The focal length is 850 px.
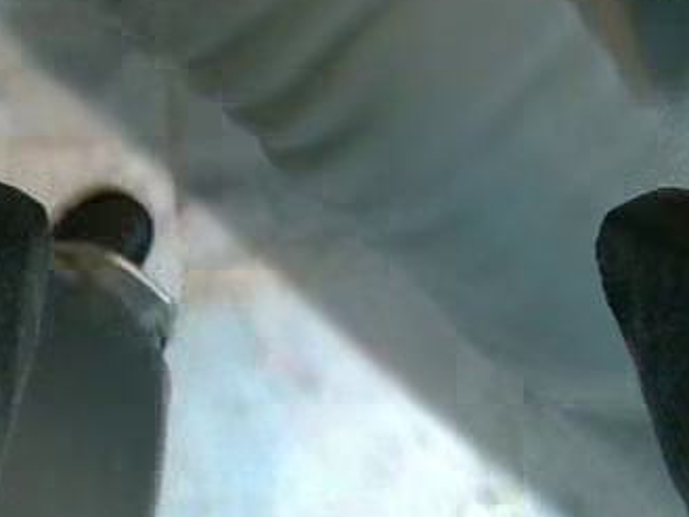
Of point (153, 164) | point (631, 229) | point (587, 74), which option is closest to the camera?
point (631, 229)

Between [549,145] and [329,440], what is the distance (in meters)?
0.50

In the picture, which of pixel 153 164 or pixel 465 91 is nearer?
pixel 465 91

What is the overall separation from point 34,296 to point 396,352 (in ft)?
1.93

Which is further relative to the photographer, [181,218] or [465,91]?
[181,218]

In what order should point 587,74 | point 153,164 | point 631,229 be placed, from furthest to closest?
1. point 153,164
2. point 587,74
3. point 631,229

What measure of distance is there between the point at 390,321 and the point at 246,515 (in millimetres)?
182

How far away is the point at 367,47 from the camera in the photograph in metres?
0.19

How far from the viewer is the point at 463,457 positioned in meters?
0.70

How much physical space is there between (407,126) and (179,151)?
44.3cm

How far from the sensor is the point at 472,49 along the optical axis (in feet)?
0.62

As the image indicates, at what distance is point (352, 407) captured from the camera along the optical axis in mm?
673

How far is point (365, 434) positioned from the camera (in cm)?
67.7

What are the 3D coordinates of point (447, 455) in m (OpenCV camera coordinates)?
(0.078, 0.151, 0.695)

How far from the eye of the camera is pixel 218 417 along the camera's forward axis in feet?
2.13

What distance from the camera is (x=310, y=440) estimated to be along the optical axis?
0.67 meters

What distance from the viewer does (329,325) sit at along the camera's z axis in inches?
26.06

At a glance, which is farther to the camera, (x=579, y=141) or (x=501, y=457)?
(x=501, y=457)

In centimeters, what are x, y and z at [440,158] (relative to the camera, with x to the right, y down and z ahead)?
(2.3, -2.4, 20.6)

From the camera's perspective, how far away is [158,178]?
0.62m

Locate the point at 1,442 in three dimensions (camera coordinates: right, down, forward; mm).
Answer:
(-36, 20, 90)

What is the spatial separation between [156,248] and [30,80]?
15.4 cm
